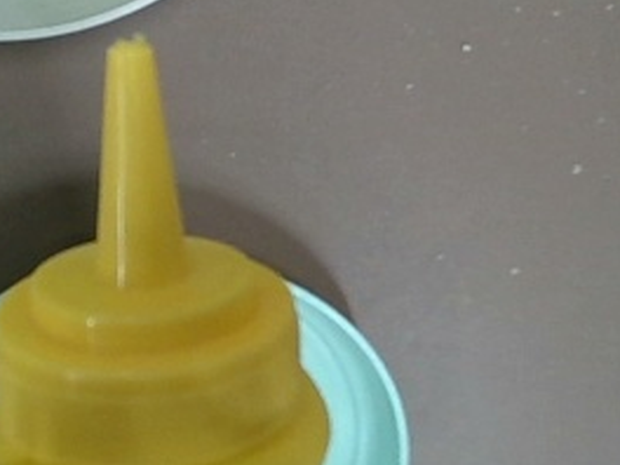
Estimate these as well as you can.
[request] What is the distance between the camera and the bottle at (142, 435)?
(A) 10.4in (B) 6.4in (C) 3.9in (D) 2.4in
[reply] C
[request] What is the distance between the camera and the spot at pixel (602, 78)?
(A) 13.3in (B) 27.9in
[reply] A
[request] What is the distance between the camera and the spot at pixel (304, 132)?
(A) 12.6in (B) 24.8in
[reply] A
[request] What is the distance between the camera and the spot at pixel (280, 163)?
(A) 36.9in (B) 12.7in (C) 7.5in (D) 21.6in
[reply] B
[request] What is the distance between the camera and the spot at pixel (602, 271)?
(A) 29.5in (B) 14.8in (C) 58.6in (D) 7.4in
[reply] B
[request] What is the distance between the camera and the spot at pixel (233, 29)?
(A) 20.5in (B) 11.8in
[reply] B
